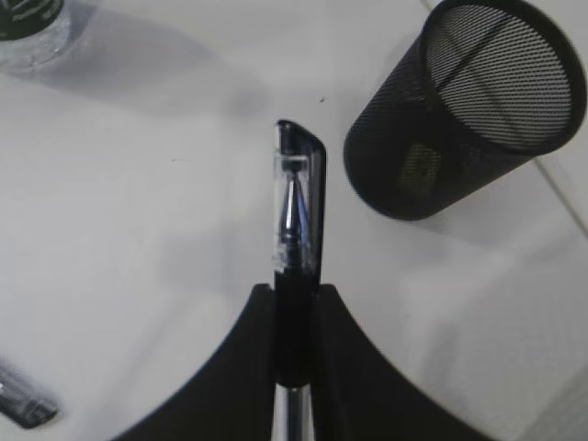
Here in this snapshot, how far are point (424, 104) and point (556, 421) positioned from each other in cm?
20.6

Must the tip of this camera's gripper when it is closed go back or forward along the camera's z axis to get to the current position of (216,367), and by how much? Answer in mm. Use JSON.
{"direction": "back", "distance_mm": 42}

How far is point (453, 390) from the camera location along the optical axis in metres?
0.254

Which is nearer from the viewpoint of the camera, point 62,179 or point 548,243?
point 62,179

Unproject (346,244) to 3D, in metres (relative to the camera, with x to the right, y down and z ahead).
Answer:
(0.031, 0.025, 0.271)

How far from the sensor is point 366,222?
0.915 ft

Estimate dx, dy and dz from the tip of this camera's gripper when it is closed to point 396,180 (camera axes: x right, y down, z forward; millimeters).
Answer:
(53, -37, 112)

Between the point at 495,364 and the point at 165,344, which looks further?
the point at 495,364

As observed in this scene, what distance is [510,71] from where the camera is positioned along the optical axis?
0.748 feet

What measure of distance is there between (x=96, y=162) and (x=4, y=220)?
0.176 ft

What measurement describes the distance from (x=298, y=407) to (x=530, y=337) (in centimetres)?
21.3

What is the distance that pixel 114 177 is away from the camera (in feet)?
0.834

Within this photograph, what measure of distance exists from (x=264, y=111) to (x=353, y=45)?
3.58 inches

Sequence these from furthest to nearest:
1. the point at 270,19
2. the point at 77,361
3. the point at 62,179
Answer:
the point at 270,19, the point at 62,179, the point at 77,361

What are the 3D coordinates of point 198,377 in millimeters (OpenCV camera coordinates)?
(-16, 29, 77)

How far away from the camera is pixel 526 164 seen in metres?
0.327

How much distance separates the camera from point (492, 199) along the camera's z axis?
1.009ft

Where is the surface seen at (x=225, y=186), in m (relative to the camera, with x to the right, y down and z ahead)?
(-0.042, -0.010, 0.267)

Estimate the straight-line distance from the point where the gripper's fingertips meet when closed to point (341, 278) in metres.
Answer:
0.145

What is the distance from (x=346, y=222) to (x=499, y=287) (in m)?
0.105

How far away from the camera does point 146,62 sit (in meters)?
0.285

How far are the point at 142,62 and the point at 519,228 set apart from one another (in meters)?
0.268

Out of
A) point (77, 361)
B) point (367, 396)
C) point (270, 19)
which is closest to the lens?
point (367, 396)

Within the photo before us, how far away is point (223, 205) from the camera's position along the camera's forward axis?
0.263 meters

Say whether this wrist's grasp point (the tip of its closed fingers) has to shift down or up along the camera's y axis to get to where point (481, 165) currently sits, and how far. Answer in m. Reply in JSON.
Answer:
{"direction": "up", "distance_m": 0.041}

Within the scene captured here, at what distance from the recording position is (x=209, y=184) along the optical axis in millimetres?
266

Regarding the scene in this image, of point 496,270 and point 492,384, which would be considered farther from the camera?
point 496,270
